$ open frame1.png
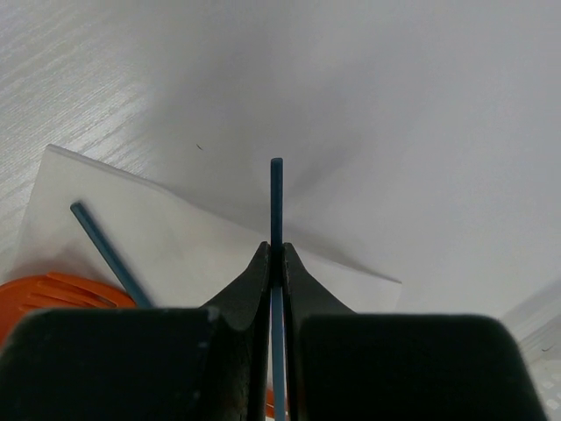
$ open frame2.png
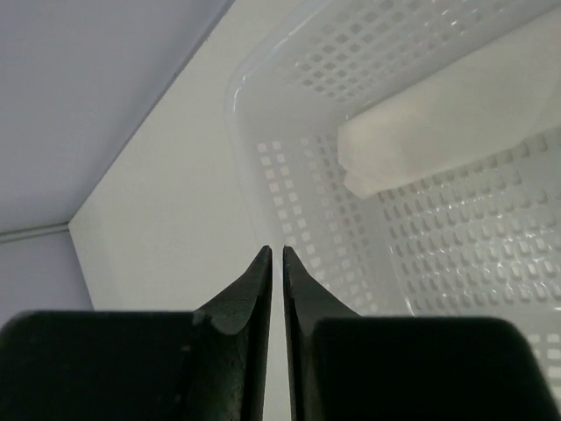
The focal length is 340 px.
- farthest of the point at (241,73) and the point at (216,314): The point at (241,73).
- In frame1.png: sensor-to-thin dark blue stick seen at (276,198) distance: 13 cm.
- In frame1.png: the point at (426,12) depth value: 15 cm.
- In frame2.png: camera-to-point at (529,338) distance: 24 cm.
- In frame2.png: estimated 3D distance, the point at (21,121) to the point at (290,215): 40 cm.
